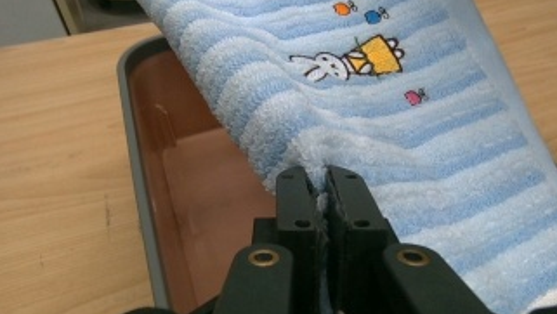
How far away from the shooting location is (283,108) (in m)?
0.12

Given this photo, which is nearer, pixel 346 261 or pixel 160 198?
pixel 346 261

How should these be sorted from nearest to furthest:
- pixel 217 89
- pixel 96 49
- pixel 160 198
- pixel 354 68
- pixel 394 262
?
pixel 394 262
pixel 217 89
pixel 354 68
pixel 160 198
pixel 96 49

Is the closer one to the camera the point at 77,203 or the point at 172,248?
the point at 172,248

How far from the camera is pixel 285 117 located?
120 millimetres

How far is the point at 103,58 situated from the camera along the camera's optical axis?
1.349 feet

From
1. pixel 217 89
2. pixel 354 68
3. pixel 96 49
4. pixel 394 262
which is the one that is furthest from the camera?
pixel 96 49

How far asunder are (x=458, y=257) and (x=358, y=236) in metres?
0.08

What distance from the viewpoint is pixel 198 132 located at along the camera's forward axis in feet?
1.06

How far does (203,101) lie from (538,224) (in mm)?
240

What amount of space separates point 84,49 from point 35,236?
25.1 cm

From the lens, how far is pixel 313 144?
0.12m

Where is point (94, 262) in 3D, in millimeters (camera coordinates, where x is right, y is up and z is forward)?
(-118, -68, 238)

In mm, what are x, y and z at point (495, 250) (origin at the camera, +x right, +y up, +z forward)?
(83, -36, 141)

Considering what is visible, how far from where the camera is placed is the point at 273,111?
0.12 metres

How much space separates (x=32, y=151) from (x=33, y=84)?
10.4cm

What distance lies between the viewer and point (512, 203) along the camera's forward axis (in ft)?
0.51

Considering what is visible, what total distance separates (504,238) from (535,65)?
360 millimetres

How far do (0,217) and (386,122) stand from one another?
268 millimetres

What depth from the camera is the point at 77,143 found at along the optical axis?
31.7 centimetres

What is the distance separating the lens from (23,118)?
337 millimetres

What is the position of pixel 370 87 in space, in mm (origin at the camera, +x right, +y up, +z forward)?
(41, 31, 172)

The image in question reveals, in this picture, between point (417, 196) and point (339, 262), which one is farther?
point (417, 196)
